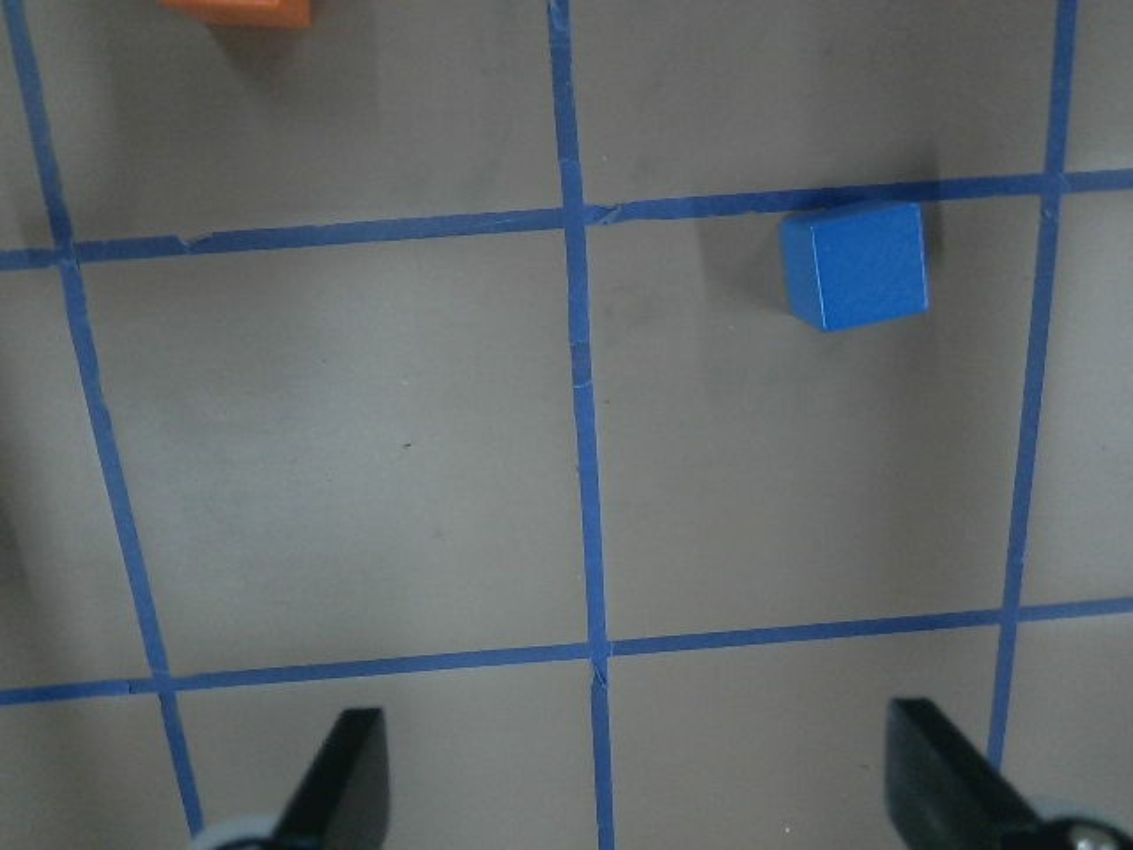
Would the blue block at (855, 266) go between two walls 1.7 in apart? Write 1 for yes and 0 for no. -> 0
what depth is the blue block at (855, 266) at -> It's 36.2 cm away.
